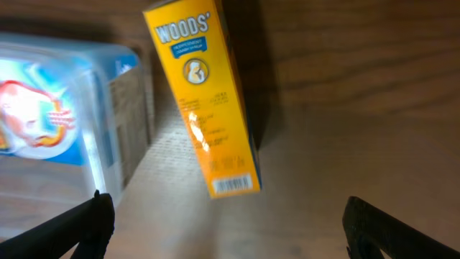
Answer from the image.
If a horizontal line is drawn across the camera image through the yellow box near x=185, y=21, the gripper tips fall below it.
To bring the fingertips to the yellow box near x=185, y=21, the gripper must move 24 mm left, 71 mm up and 74 mm forward.
